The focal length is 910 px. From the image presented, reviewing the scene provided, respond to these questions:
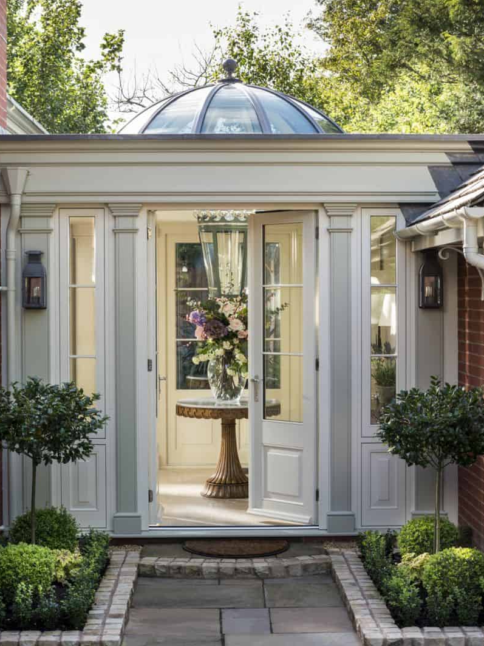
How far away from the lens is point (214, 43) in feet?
84.1

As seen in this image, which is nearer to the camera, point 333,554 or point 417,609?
point 417,609

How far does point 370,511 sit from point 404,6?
65.1 ft

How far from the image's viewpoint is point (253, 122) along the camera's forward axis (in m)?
7.67

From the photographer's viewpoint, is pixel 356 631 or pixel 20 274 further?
pixel 20 274

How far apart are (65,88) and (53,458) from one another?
60.5ft

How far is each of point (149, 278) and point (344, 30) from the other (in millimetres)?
20802

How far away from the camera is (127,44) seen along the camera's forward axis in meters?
24.5

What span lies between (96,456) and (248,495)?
200cm

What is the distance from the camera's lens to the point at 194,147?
6491 millimetres

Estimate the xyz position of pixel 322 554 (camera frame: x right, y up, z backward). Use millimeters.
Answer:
(562, -1622, -6361)

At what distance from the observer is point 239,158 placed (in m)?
6.53

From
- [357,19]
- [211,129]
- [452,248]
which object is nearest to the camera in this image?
[452,248]

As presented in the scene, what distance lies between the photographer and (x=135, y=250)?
260 inches

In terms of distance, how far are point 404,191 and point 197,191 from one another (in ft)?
4.95

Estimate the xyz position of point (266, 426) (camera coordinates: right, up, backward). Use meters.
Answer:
(0.19, -0.80, -7.05)

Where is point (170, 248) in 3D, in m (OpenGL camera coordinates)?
(-0.76, 0.79, -9.68)

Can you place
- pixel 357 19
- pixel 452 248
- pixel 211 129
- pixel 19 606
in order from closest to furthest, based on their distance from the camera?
pixel 19 606 < pixel 452 248 < pixel 211 129 < pixel 357 19

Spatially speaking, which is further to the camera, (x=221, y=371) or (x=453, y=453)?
(x=221, y=371)

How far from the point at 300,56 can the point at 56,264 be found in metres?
19.7

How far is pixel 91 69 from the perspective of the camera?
74.7 ft

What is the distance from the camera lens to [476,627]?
16.1 ft

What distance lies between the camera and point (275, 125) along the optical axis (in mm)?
7718
